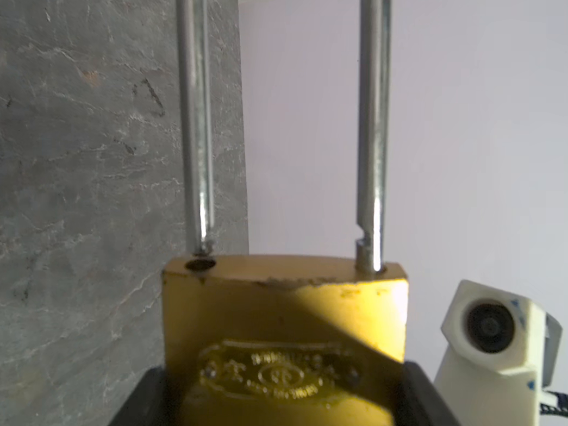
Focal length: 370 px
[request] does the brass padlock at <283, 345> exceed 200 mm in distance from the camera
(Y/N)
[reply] N
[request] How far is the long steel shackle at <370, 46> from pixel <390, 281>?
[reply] Approx. 47 mm
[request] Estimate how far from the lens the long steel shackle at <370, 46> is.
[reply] Approx. 73 mm
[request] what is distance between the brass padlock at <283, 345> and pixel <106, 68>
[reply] Approx. 312 mm
